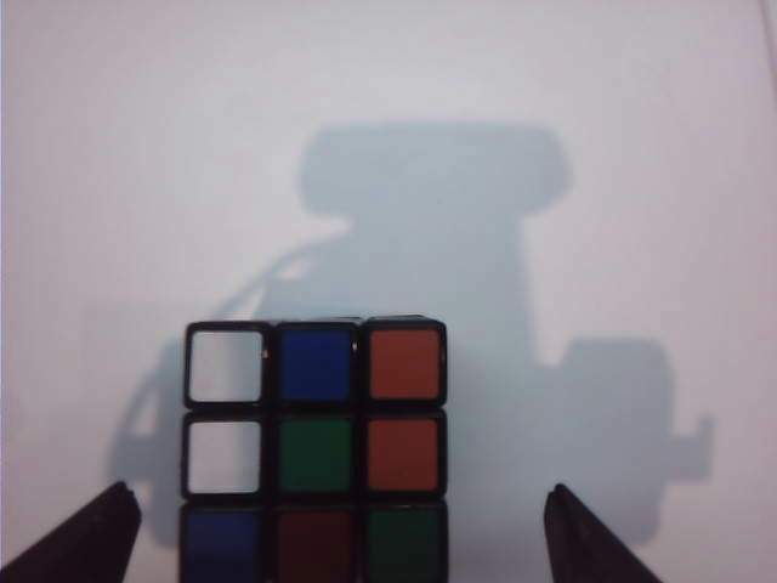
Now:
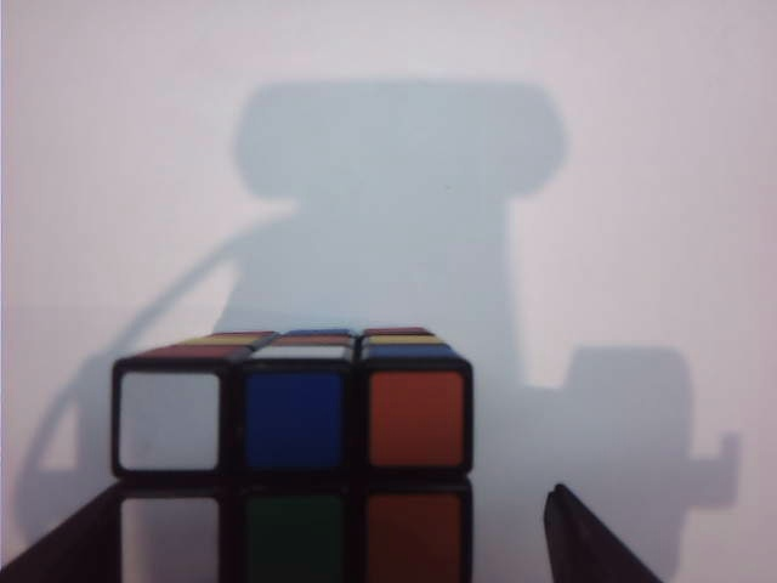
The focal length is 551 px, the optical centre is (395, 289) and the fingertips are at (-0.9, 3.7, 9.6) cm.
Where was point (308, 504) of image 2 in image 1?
[325, 426]
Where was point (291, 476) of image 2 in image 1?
[312, 406]
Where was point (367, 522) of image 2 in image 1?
[368, 439]
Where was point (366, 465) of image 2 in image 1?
[367, 397]
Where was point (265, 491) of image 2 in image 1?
[294, 418]
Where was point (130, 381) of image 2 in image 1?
[199, 337]
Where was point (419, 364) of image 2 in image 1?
[406, 325]
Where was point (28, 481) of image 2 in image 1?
[121, 447]
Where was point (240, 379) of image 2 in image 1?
[276, 337]
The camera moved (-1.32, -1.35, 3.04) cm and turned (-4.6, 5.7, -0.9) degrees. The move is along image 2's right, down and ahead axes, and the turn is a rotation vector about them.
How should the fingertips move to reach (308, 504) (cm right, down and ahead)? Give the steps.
In image 1: (325, 426)
Lens distortion: small
Without the rotation = (325, 426) rotated by (4.6, -5.7, 0.9) degrees = (268, 380)
Parallax in y = 380 - 504 = -124 px
Pixels from centre = 380 - 289 = 91 px
Depth = (focal length * move down - pixels from centre * move ahead) / parallax = (551 * (-1.35) - 91 * 3.04) / (-124) = (-743.85 - 276.64) / (-124) = -1020.49 / (-124) = 8.2 cm
Right of the camera = (x - centre x) * depth / focal length = (308 - 395) * 8.2 / 551 = -1.3 cm
Down from the camera = (y - centre y) * depth / focal length = (504 - 289) * 8.2 / 551 = 3.2 cm
Offset = (right, down, depth) - fingertips = (-1.3, 3.2, 8.2) - (-0.9, 3.7, 9.6) = (-0.4, -0.5, -1.4) cm
If I closed now, would that point be between the fingertips? maybe
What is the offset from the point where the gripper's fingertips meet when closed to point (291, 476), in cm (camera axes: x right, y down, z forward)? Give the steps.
In image 1: (312, 406)
Lens distortion: small
Without the rotation = (312, 406) rotated by (4.6, -5.7, 0.9) degrees = (255, 361)
Parallax in y = 361 - 476 = -115 px
Pixels from centre = 361 - 289 = 72 px
Depth = (focal length * move down - pixels from centre * move ahead) / parallax = (551 * (-1.35) - 72 * 3.04) / (-115) = (-743.85 - 218.88) / (-115) = -962.73 / (-115) = 8.4 cm
Right of the camera = (x - centre x) * depth / focal length = (291 - 395) * 8.4 / 551 = -1.6 cm
Down from the camera = (y - centre y) * depth / focal length = (476 - 289) * 8.4 / 551 = 2.9 cm
Offset = (right, down, depth) - fingertips = (-1.6, 2.9, 8.4) - (-0.9, 3.7, 9.6) = (-0.7, -0.8, -1.2) cm
If I closed now, would that point be between the fingertips? maybe
